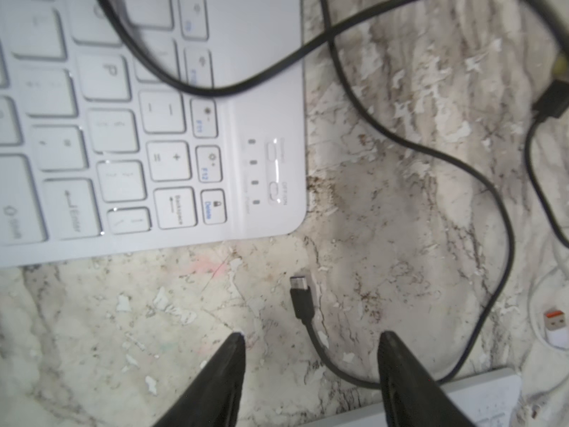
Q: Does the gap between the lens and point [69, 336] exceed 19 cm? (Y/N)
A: N.
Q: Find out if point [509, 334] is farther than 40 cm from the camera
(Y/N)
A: N.
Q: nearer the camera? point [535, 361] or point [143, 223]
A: Point [143, 223].
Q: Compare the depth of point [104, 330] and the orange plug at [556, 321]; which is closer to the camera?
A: Point [104, 330].
